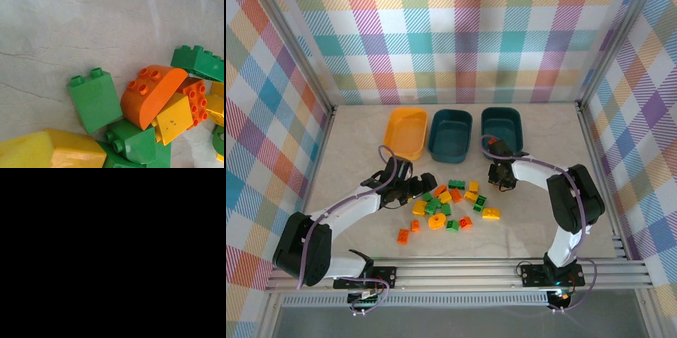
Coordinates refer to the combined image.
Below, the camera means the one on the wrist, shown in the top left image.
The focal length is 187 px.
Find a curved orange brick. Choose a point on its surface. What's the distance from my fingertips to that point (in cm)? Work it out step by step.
Where the fingertips would meet: pixel (138, 140), depth ≈ 9.3 cm
Curved orange brick: pixel (152, 93), depth ≈ 14.7 cm
Ahead = object depth - fingertip depth = 14.7 - 9.3 = 5.4 cm
Right of the fingertips ≈ 1.1 cm
Down from the fingertips ≈ -1.7 cm
Straight-line distance = √(ahead² + right² + down²) = √(5.4² + 1.1² + (-1.7)²) = 5.8 cm
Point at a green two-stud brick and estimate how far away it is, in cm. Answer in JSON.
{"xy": [93, 98], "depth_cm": 13.7}
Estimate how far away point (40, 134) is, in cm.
8.5
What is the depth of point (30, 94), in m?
0.128
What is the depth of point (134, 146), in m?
0.143
